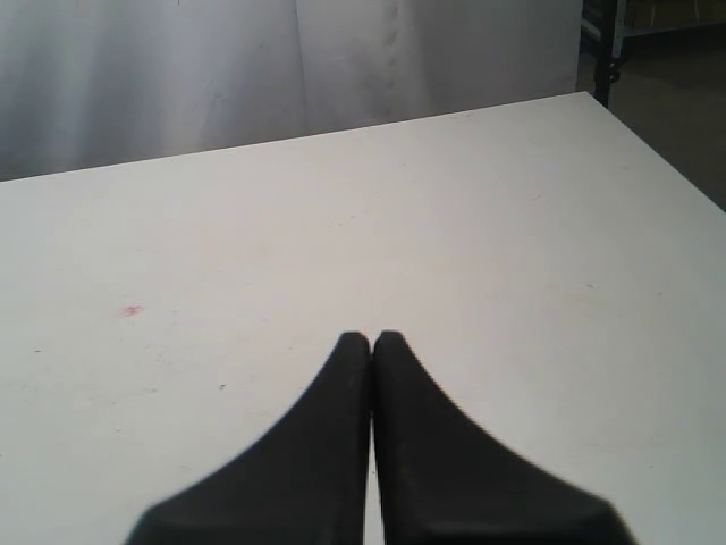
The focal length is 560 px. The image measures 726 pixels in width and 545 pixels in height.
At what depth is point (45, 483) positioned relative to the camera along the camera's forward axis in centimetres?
31.9

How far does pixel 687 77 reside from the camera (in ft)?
7.475

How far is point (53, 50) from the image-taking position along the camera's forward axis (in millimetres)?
774

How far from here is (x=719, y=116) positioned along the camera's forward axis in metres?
1.996

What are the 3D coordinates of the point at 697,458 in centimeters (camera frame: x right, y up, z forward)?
(16.7, -10.4, 28.1)

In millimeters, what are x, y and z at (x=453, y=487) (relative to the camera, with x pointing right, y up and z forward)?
(10, -26, 61)

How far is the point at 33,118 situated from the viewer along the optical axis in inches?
32.19

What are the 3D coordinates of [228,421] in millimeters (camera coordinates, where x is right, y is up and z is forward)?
(-80, -103, 337)

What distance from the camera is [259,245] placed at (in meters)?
0.485

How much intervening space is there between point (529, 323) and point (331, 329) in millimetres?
133

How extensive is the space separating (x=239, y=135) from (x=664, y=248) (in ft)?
1.946

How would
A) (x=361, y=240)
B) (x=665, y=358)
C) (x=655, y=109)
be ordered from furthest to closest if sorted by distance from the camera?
(x=655, y=109), (x=361, y=240), (x=665, y=358)

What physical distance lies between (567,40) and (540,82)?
63mm

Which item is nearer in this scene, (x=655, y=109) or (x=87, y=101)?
(x=87, y=101)

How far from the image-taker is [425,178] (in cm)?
54.0

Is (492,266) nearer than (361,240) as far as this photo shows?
Yes

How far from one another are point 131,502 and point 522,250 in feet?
1.018

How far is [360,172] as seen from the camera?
572 millimetres

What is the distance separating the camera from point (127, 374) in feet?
1.249

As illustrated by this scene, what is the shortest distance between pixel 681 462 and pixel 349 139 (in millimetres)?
461

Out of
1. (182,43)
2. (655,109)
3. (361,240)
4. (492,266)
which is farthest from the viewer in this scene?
(655,109)

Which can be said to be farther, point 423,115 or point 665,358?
point 423,115

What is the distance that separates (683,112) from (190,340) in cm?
216.3
